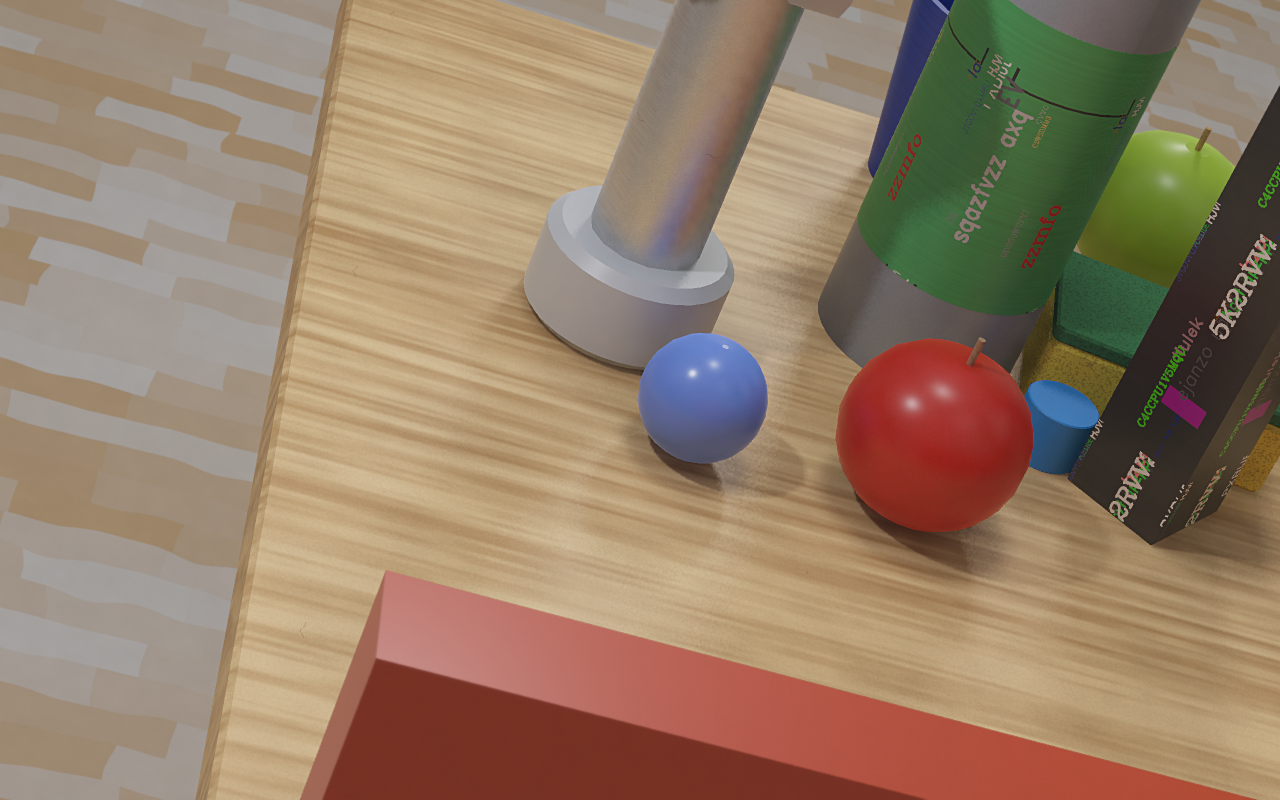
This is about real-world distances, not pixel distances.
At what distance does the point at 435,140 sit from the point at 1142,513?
0.960 feet

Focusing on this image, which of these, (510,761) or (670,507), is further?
(670,507)

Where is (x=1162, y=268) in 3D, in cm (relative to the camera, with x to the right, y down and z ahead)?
(20.4, -5.1, 107.8)

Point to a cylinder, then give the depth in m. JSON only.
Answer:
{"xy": [1058, 425], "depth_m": 0.972}

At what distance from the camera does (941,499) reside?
0.894 m

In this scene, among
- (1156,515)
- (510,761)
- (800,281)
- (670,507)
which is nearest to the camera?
(510,761)

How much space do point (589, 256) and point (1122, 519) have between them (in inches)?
8.36

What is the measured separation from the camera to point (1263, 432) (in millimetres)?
1005

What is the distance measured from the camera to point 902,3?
3228mm

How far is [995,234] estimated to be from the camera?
0.958 metres

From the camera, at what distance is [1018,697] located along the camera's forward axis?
870mm

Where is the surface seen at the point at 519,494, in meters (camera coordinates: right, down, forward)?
(-0.038, 0.030, 0.867)

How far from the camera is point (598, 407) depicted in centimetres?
92.1

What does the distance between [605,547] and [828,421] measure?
0.133 metres

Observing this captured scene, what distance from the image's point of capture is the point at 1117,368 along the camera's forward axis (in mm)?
1002

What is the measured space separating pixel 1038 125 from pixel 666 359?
155 mm

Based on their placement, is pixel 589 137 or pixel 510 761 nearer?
pixel 510 761

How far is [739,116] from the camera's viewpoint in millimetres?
905
